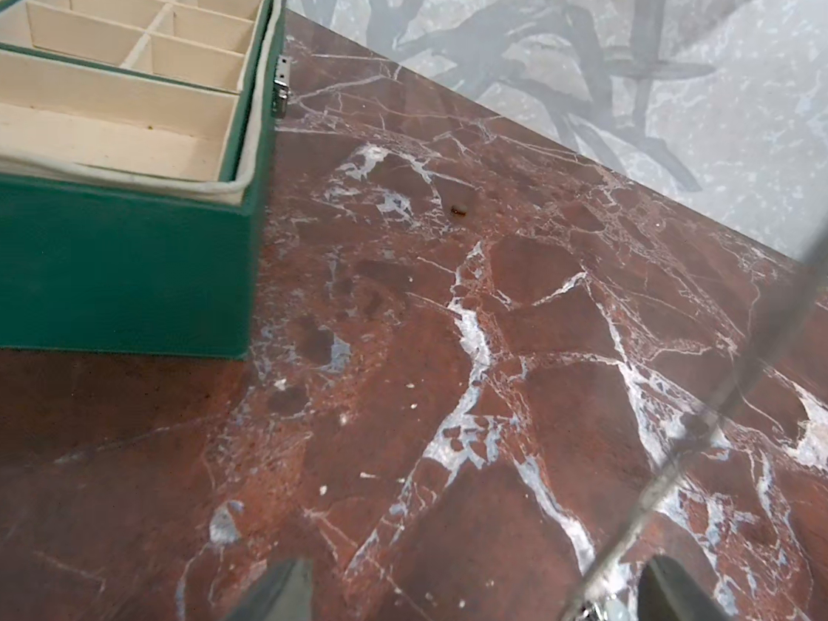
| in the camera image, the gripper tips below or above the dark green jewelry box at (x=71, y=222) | below |
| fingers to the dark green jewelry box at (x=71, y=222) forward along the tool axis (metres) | 0.066 |
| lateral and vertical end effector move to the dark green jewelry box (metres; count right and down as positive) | -0.107, -0.046 |
